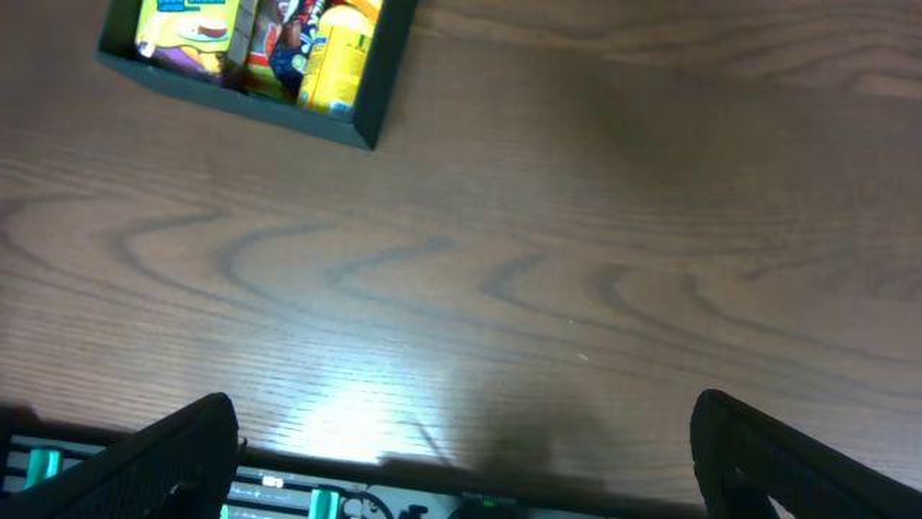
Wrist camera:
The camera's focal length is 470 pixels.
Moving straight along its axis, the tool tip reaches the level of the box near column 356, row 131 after 29 cm.
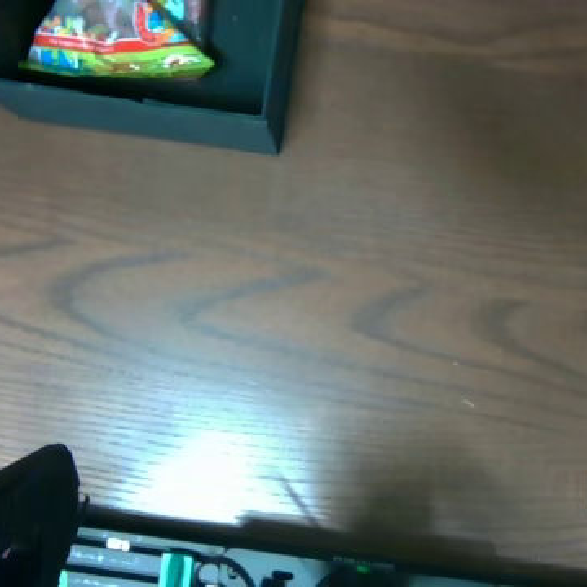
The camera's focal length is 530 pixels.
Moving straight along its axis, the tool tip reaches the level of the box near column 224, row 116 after 28 cm.
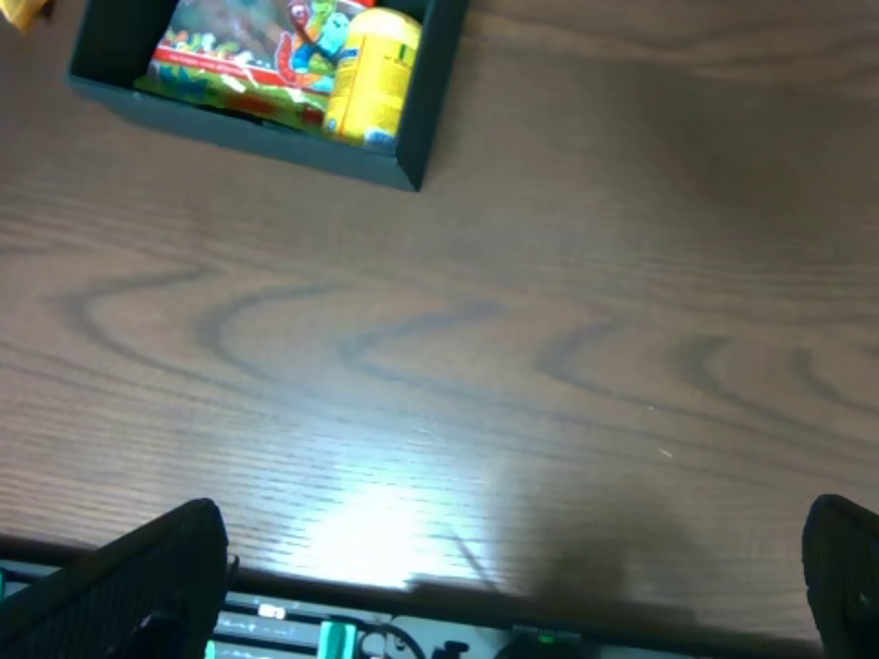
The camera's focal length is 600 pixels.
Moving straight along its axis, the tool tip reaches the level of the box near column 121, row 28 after 35 cm.
